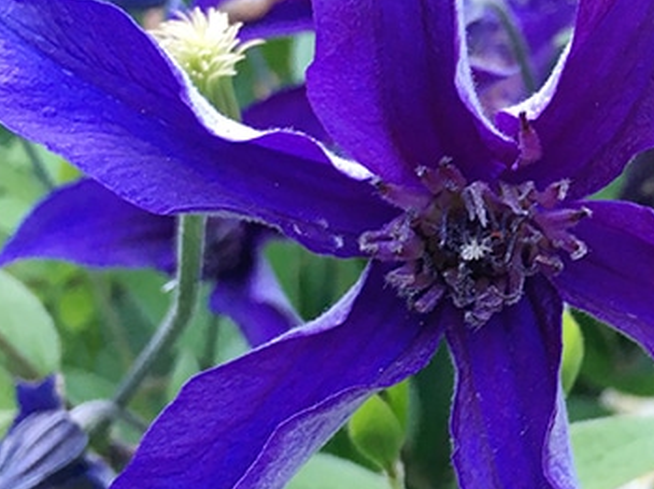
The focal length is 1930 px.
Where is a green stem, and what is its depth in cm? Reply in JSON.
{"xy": [176, 308], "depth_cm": 18.9}
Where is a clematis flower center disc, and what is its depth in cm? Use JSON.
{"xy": [473, 241], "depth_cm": 17.7}
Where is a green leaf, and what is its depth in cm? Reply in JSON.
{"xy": [639, 448], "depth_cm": 20.7}
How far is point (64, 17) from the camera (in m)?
0.16
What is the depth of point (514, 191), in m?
0.18
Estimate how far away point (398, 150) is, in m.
0.18
